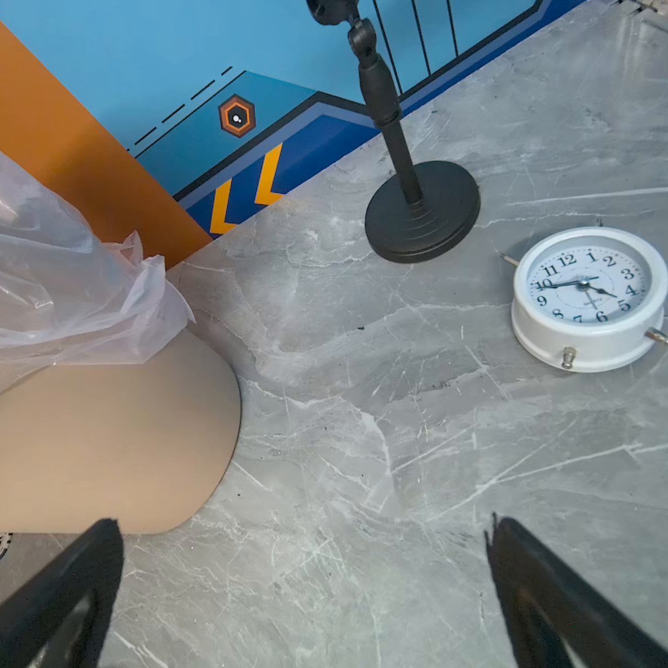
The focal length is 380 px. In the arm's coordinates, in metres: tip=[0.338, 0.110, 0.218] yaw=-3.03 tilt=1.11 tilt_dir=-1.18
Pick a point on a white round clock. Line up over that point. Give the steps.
White round clock: pixel (593, 274)
Going straight down, the gripper lands at: (455, 561)
Offset right in the image ≈ 0.128 m
Offset up in the image ≈ 0.150 m
Image right, in the arm's axes = (cos(yaw), sin(yaw)) = (cos(-3.03), sin(-3.03)) = (-0.994, -0.111)
Image up, in the arm's axes = (-sin(yaw), cos(yaw)) = (0.111, -0.994)
Move = offset right * image right + offset up * image up = 0.128 * (-0.994, -0.111) + 0.150 * (0.111, -0.994) = (-0.111, -0.163) m
Target = tip + move = (0.338, 0.110) + (-0.111, -0.163) = (0.227, -0.053) m
Length of the move = sqrt((-0.111)^2 + (-0.163)^2) = 0.197 m
Already lined up (within 0.02 m)? 0.197 >= 0.02, so no
